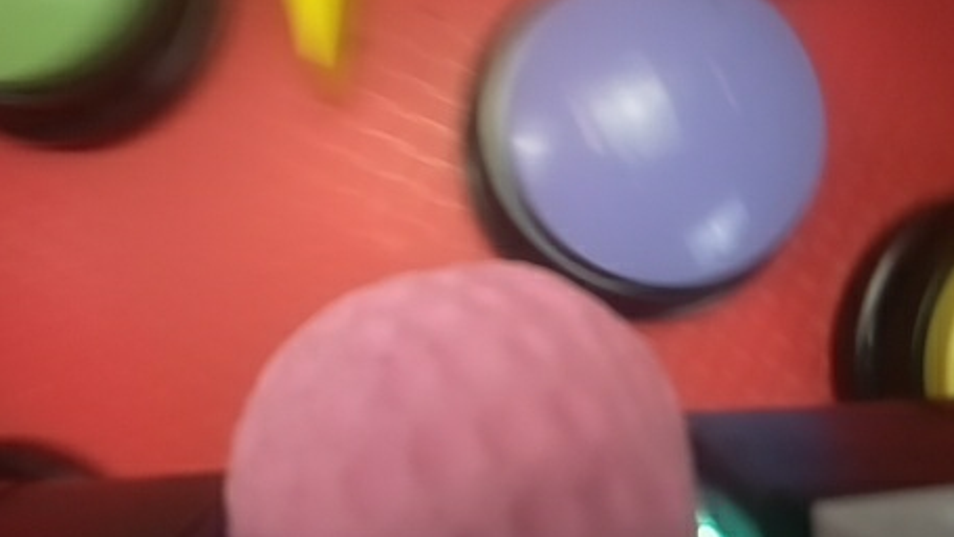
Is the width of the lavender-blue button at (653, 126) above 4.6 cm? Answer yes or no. Yes.
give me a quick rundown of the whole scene Blurry close-up of a red surface with several round, dark-rimmed buttons on it, including a lavender-blue one, a green one at top left and a yellow one cut off at the right. A pointed yellow piece shows at the top edge. A rounded, textured pink tip fills the bottom middle, with dark parts on either side of it.
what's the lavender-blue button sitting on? the red surface
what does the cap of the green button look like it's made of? plastic, by the look of it
